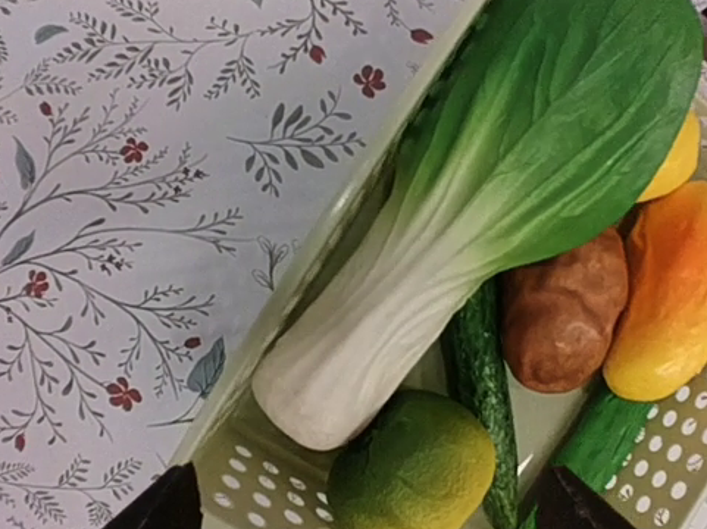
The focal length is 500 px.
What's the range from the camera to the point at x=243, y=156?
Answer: 24.2cm
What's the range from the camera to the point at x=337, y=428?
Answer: 18.2cm
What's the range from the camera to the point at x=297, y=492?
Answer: 20.8cm
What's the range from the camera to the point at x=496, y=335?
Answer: 22.0cm
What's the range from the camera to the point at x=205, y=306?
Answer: 24.1cm
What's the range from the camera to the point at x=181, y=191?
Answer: 24.0cm
